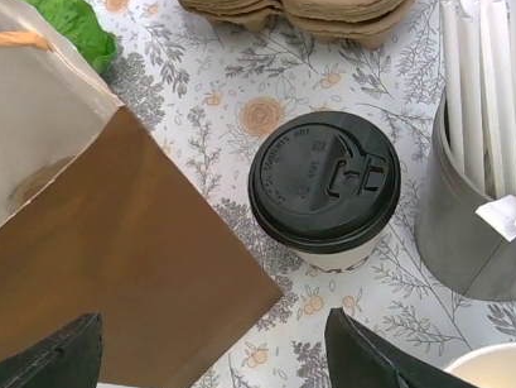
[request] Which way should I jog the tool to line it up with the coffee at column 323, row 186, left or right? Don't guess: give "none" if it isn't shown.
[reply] right
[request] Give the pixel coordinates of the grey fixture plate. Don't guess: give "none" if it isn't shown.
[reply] none
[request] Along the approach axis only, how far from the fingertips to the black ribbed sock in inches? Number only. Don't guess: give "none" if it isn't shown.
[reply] none
